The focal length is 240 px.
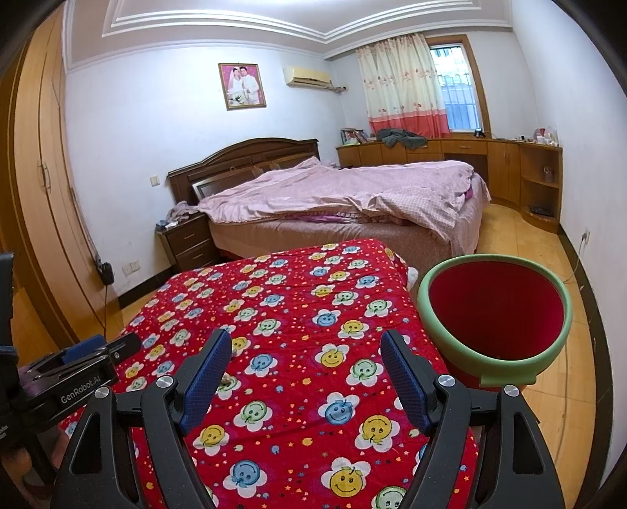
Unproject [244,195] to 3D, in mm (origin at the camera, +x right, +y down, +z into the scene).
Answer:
(-571, -650, 2052)

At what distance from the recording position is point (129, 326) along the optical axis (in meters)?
0.407

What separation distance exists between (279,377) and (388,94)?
151.00 inches

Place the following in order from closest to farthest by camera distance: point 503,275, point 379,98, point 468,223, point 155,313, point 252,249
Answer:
point 503,275
point 155,313
point 468,223
point 252,249
point 379,98

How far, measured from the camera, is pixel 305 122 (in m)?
2.954

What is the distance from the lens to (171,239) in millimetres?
1742

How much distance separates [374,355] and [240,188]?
222.9 cm

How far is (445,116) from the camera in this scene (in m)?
2.390

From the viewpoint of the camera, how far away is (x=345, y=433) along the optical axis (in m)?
0.176

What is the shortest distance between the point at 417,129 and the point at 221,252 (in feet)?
9.800

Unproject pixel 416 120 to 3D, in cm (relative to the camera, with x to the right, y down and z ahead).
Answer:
(151.1, -204.9, 267.7)

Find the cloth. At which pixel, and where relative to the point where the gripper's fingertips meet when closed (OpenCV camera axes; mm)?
[294, 282], offset (-26, -10, 314)

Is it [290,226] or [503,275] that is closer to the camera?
[503,275]

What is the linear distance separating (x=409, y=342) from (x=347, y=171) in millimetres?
2420

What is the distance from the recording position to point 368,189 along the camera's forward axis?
1317 mm

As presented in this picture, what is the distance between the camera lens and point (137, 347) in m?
0.160

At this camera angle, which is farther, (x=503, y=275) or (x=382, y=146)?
(x=382, y=146)

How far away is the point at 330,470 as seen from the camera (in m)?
0.145
